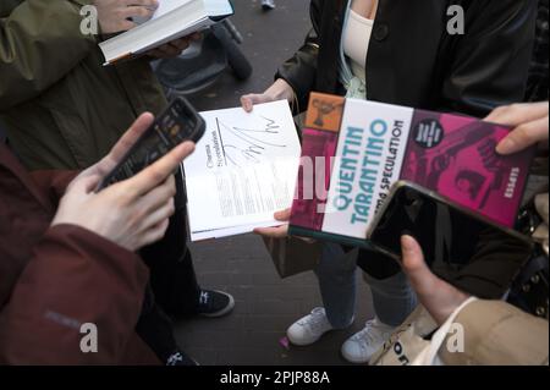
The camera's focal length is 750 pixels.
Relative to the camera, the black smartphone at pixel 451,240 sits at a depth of 0.781m.
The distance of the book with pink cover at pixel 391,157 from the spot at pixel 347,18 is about 0.277m.
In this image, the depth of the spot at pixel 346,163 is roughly 0.793m.
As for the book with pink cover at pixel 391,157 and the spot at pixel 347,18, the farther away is the spot at pixel 347,18.
